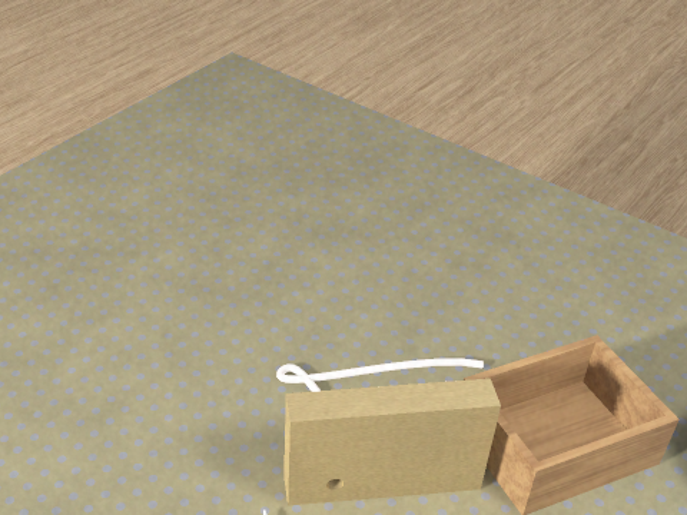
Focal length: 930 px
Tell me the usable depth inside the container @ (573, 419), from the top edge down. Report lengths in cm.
4.8 centimeters
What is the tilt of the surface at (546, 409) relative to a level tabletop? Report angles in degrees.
0°
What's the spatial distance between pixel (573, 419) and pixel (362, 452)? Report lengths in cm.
20.6 centimeters
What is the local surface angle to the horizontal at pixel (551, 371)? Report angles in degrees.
90°
